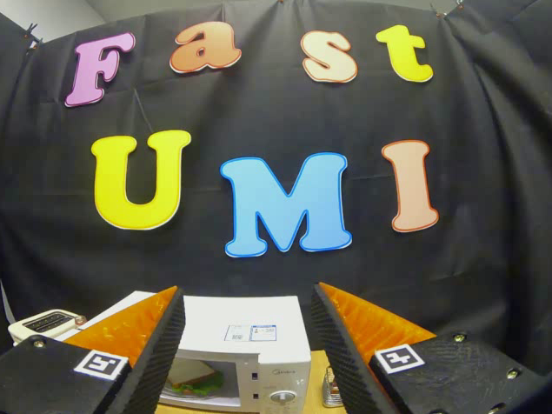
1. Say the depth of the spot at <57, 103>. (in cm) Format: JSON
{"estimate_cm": 66.4}
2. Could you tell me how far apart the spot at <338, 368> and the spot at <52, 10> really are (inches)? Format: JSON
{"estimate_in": 98.8}
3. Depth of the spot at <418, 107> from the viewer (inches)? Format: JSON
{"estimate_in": 31.7}
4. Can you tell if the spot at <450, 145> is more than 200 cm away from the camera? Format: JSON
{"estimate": false}
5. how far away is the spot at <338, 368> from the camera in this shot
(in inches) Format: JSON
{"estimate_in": 3.8}
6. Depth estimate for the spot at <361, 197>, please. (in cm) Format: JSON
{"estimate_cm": 78.5}
